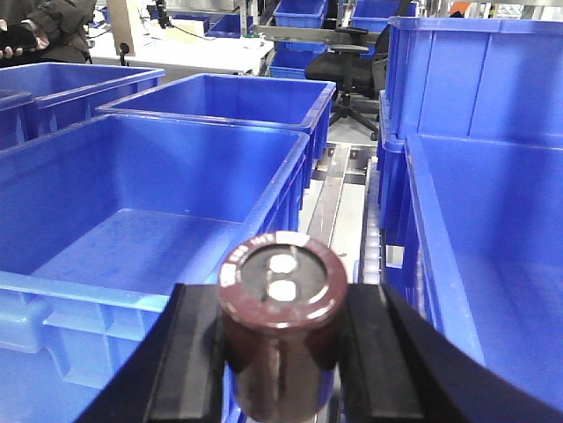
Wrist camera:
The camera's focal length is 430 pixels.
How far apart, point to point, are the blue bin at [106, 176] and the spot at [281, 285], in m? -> roughly 0.616 meters
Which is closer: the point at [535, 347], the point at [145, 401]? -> the point at [145, 401]
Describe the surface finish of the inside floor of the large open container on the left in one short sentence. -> It is smooth and plain blue, with no printed pattern.
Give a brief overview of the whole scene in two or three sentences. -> Several open blue plastic containers sit on either side of a narrow gap with metal framing. A dark gripper with a round, reddish-brown shiny part reaches in from the bottom of the view. An office chair and part of a person in dark clothing can be seen in the background.
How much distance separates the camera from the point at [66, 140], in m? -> roughly 0.560 meters
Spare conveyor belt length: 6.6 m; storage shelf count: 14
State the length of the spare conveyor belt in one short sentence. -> The spare conveyor belt is 6.6 m long.
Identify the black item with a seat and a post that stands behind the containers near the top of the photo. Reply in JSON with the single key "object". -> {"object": "office chair"}
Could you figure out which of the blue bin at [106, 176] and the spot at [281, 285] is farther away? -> the blue bin
